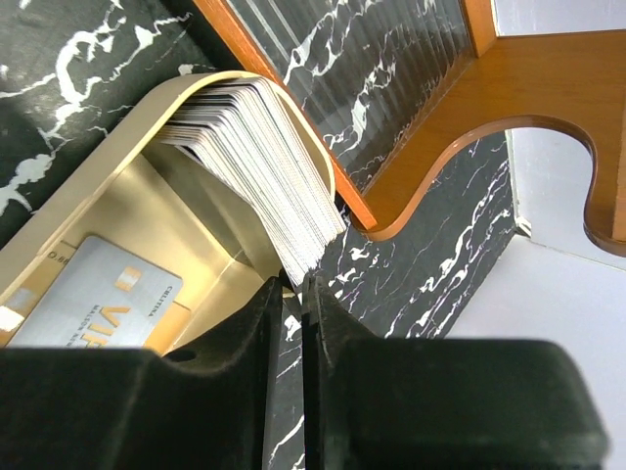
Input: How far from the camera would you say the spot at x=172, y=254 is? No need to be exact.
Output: 8 in
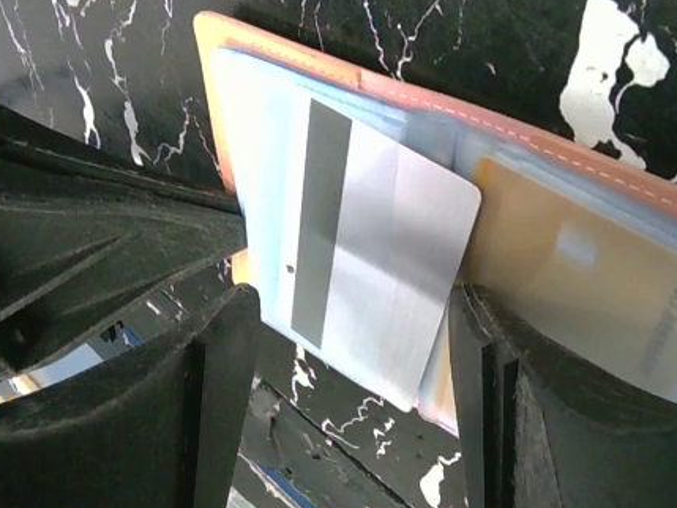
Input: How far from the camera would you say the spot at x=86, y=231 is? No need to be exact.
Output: 7 in
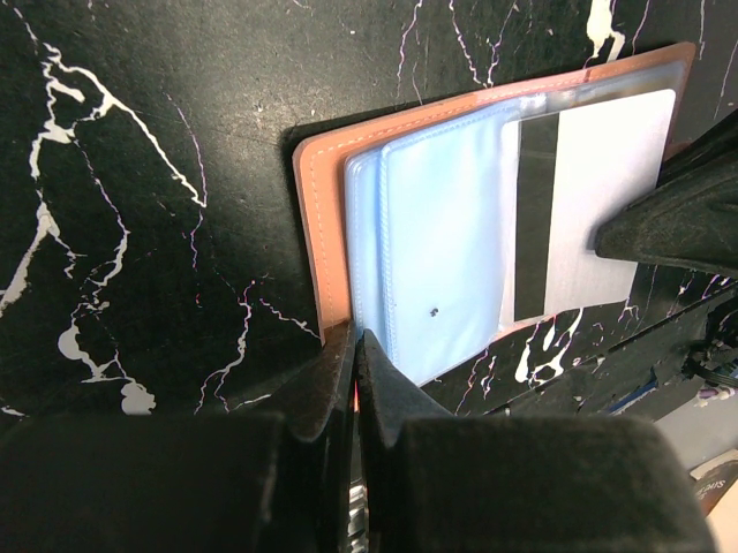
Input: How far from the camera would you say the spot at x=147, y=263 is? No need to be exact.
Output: 4 in
